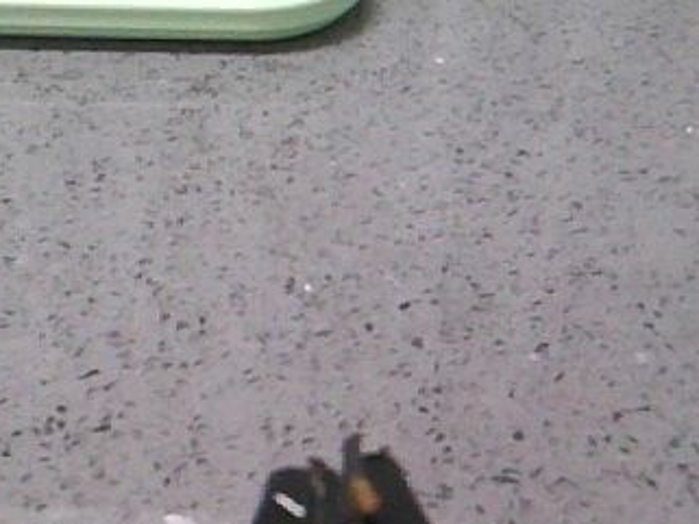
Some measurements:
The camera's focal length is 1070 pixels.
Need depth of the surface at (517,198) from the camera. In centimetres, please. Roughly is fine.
24 centimetres
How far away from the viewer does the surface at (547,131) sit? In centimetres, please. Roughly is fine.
27 centimetres
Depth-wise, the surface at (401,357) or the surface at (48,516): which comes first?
the surface at (48,516)
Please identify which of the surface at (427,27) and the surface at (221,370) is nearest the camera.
the surface at (221,370)
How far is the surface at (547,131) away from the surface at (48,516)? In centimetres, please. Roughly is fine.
16 centimetres
